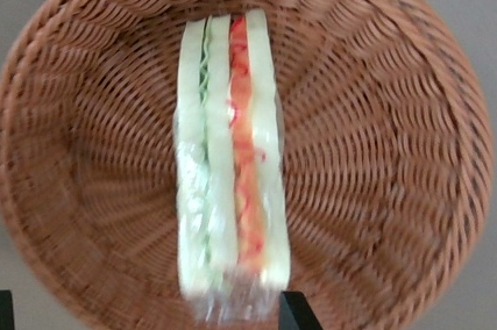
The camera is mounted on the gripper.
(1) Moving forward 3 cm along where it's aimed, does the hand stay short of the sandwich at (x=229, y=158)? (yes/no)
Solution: Yes.
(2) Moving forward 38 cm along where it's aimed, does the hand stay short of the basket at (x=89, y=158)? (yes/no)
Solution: No.
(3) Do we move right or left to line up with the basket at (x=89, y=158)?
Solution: Easy: left.
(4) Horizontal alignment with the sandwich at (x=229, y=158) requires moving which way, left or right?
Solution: Right for the sandwich at (x=229, y=158).
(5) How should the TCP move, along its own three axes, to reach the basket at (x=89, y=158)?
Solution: It's 5.3 cm to the left, 2.3 cm up and 15.9 cm forward in the gripper's frame.
